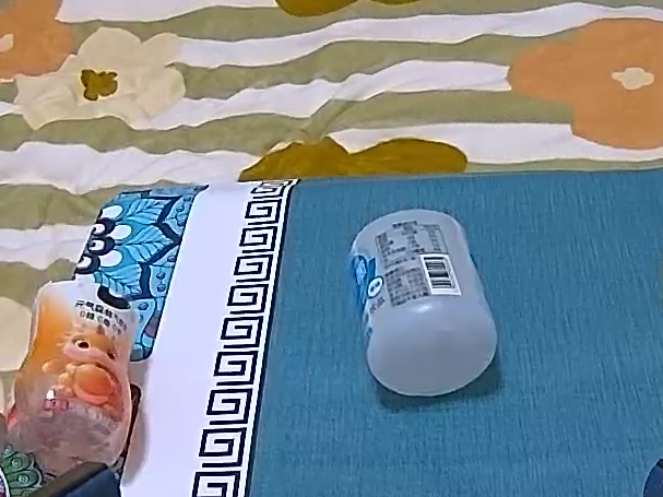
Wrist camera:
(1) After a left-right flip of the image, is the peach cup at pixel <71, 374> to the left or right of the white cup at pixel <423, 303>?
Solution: Right.
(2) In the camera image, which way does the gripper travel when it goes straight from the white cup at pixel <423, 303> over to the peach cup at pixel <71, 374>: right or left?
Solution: Left.
